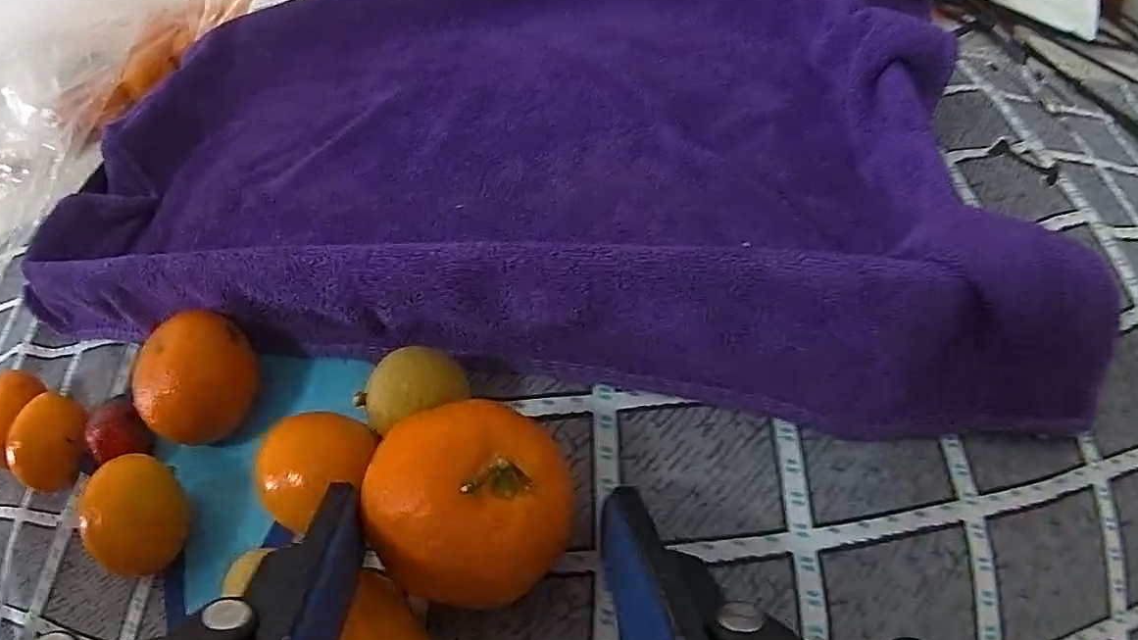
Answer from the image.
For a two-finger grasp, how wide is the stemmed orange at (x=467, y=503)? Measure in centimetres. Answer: ~3.9 centimetres
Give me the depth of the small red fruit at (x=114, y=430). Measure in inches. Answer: ~6.3 inches
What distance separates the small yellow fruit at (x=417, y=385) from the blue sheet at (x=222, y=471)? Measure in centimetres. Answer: ~7.2 centimetres
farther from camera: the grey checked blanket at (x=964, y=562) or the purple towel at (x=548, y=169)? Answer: the purple towel
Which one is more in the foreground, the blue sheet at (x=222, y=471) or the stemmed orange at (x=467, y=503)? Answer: the stemmed orange
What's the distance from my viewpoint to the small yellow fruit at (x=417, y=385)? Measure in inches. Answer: ~5.2 inches
